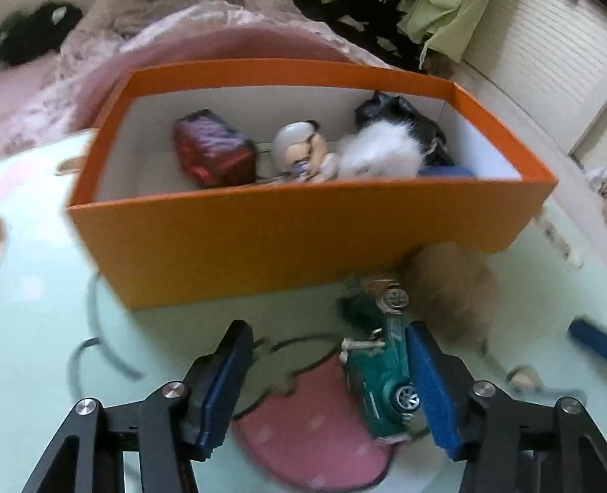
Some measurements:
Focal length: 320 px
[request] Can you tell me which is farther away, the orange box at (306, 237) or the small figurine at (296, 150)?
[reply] small figurine
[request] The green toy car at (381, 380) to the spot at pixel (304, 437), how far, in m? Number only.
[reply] 0.040
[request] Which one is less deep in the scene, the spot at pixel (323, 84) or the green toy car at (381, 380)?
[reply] green toy car at (381, 380)
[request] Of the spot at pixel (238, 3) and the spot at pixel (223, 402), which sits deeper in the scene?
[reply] spot at pixel (238, 3)
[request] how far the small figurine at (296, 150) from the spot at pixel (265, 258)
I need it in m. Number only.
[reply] 0.083
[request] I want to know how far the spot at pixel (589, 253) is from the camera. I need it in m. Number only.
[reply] 0.215
